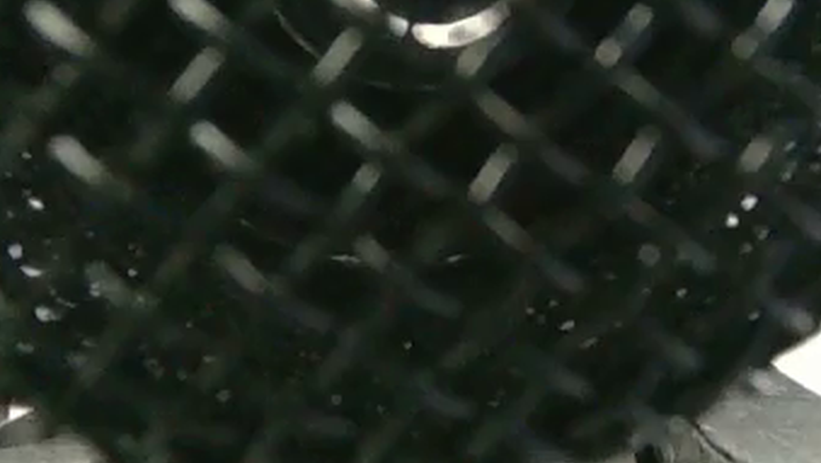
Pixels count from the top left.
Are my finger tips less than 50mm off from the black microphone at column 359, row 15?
No.
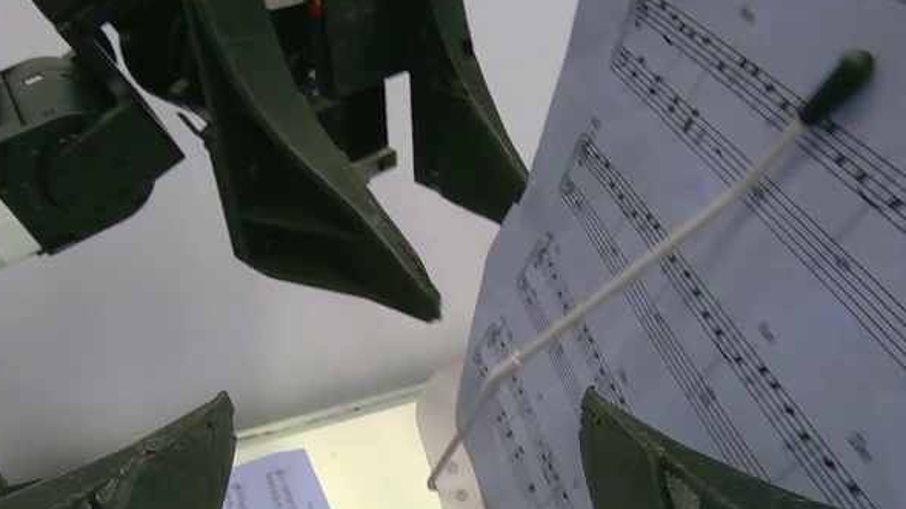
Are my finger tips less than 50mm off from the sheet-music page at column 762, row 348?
No.
